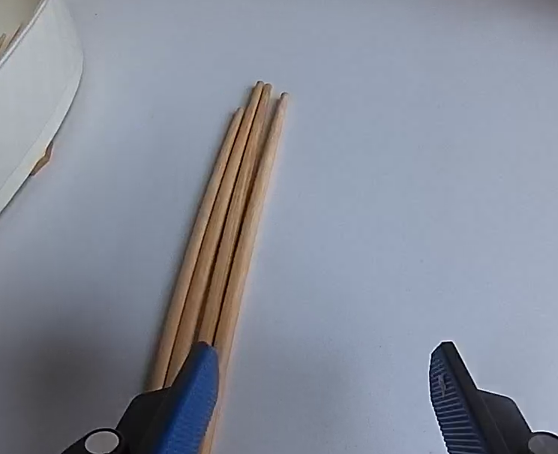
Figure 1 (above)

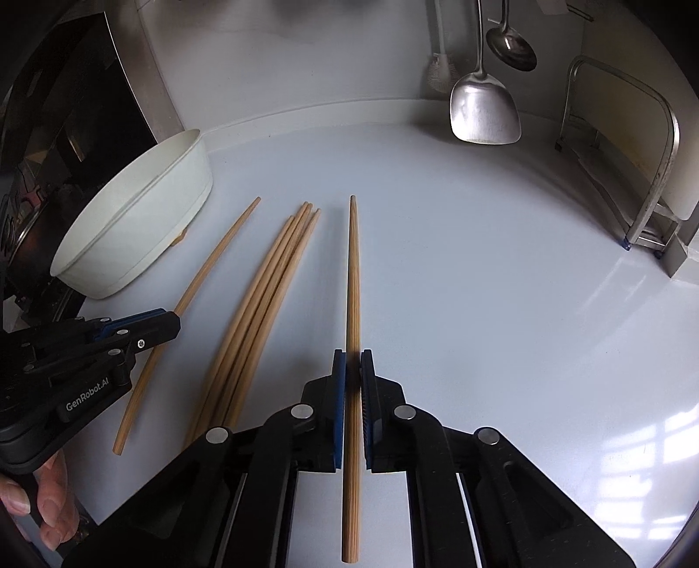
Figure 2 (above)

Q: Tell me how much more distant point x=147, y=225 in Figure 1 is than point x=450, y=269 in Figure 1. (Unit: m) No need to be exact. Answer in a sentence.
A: Along the optical axis, point x=147, y=225 in Figure 1 is offset behind point x=450, y=269 in Figure 1 by 0.05 m.
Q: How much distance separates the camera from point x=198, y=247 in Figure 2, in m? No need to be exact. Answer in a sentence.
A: The distance between the camera and point x=198, y=247 in Figure 2 comes out to 0.24 m.
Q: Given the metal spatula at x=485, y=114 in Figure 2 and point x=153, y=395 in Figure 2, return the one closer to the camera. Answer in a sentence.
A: Of the metal spatula at x=485, y=114 in Figure 2 and point x=153, y=395 in Figure 2, the camera is closer to point x=153, y=395 in Figure 2.
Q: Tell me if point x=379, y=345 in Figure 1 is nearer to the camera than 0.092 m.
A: Nope
